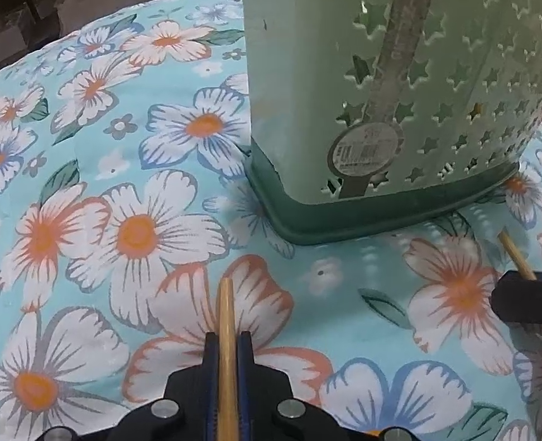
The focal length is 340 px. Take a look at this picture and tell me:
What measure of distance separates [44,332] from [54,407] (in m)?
0.029

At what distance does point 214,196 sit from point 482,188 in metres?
0.140

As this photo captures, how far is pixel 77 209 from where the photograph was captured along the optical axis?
0.469ft

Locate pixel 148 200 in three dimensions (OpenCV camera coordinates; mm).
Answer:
(-53, -9, 143)

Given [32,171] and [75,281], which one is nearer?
[75,281]

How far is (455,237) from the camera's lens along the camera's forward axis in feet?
0.477

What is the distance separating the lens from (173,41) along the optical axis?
0.730 feet

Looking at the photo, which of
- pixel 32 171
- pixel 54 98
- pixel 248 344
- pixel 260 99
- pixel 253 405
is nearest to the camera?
pixel 253 405

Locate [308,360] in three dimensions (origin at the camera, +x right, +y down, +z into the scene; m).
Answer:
(0.014, 0.047, 0.110)

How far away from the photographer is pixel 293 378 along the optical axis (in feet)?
0.349

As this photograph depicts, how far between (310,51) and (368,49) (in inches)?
0.61

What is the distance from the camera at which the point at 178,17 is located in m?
0.246

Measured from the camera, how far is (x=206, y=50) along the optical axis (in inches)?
8.44

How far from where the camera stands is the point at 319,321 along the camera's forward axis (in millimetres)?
119

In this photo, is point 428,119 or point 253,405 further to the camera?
point 428,119

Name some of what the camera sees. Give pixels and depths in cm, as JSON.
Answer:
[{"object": "table", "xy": [93, 171], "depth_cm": 15.7}, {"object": "bamboo chopstick", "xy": [226, 311], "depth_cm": 11.5}, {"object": "green utensil basket", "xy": [394, 70], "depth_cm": 8.7}]

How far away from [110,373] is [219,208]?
0.265 feet

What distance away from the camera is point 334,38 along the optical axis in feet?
0.255
